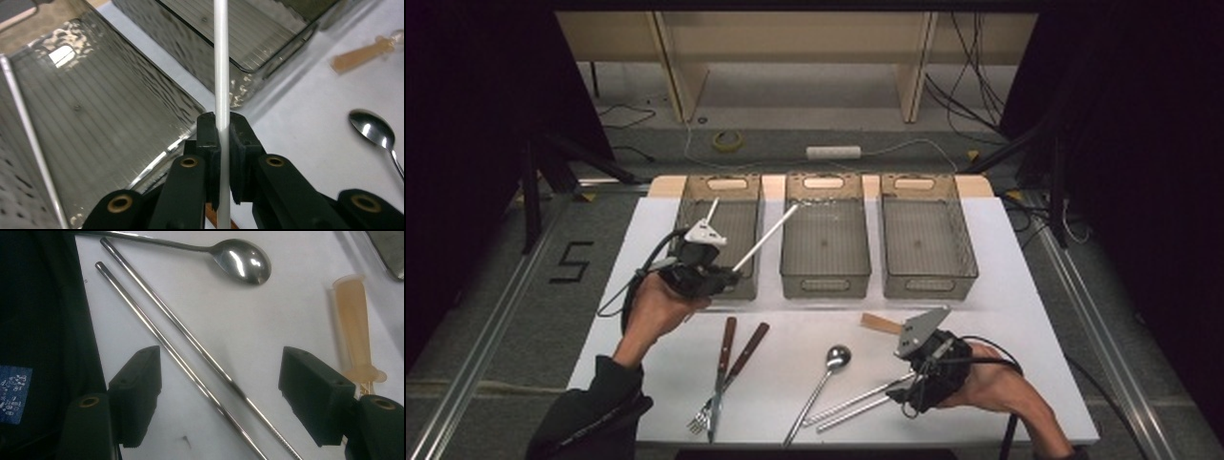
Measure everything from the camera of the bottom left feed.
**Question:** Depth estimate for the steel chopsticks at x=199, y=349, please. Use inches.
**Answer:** ~6.3 inches

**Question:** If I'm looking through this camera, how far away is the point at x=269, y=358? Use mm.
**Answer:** ~158 millimeters

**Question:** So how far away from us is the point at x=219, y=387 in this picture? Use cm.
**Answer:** ~15.3 centimeters

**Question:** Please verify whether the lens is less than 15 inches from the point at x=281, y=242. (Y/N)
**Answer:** Y

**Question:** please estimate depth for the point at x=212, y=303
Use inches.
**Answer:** ~6.6 inches

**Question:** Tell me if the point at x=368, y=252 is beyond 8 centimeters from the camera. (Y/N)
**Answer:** Y

